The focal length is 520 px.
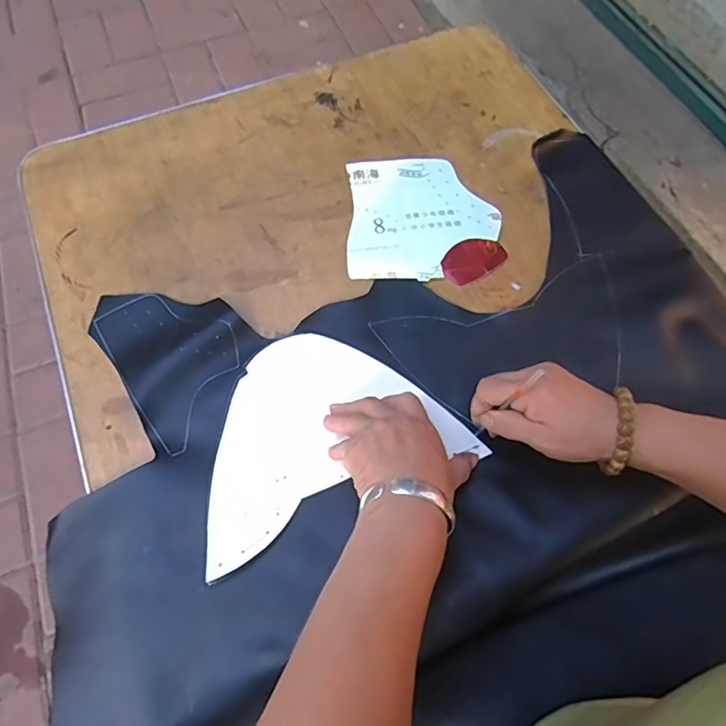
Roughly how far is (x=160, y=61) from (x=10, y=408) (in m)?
1.081

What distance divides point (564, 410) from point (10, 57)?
1.923 meters

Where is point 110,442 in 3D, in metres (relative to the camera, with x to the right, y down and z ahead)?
(-0.216, 0.068, 0.442)

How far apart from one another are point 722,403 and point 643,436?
14.0 cm

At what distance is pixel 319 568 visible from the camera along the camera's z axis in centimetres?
39.3

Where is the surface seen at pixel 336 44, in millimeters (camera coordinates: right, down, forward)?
(-81, -970, 1571)

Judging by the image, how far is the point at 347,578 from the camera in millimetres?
272

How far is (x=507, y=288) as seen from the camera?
19.86 inches

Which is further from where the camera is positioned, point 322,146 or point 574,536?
point 322,146

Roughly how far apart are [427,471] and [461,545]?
0.256ft

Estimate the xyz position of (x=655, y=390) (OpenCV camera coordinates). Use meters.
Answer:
(0.255, 0.024, 0.451)

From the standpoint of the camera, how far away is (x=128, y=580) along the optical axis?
396 mm

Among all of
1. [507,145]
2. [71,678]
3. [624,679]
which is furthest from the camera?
[507,145]

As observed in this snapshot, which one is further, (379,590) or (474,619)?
(474,619)

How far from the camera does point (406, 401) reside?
0.413 metres

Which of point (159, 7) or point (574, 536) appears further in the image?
point (159, 7)

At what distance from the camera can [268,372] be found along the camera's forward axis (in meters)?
0.459

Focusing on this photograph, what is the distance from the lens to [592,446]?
35.4 centimetres

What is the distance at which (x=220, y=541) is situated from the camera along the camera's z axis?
15.66 inches

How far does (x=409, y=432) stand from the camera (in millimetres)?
369

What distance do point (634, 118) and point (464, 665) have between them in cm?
120.2

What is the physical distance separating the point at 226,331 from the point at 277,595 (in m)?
0.231

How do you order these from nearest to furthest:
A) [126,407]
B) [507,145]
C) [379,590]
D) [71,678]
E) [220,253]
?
[379,590] → [71,678] → [126,407] → [220,253] → [507,145]
